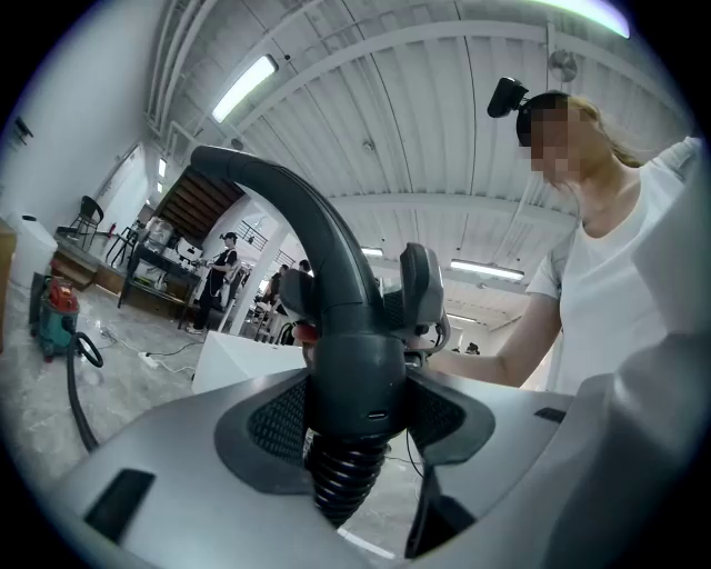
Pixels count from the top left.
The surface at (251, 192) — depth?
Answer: 2757 mm
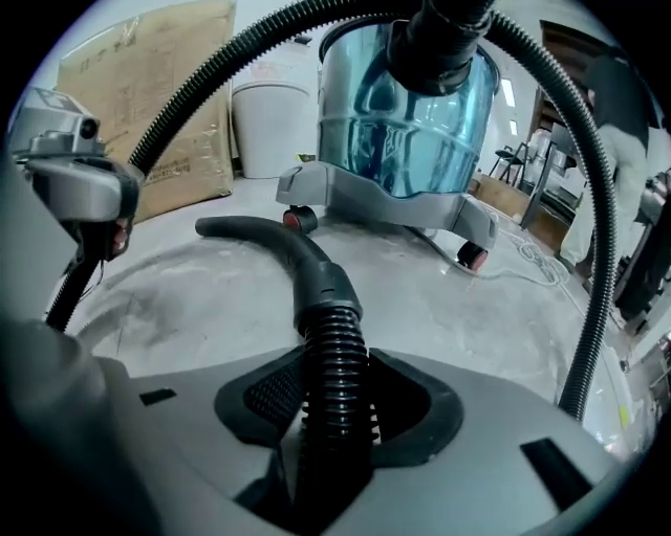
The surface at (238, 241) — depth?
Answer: 225 mm
